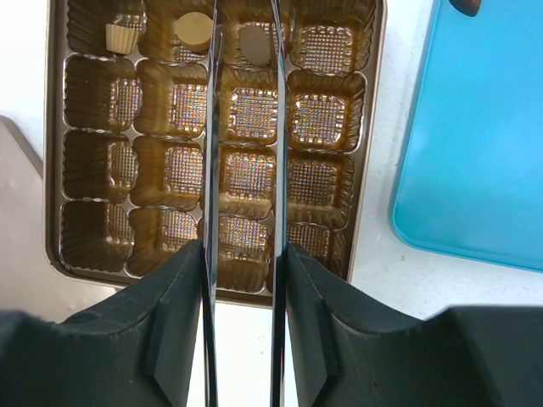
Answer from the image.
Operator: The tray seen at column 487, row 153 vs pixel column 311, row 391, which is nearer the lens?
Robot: pixel column 311, row 391
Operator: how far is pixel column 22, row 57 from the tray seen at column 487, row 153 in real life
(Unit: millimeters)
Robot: about 330 millimeters
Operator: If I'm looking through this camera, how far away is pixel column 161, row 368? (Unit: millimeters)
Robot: about 74 millimeters
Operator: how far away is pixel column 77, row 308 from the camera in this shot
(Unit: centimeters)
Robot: about 27.6 centimeters
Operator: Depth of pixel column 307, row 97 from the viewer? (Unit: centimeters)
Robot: about 24.0 centimeters
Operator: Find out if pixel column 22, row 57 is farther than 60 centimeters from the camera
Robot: no
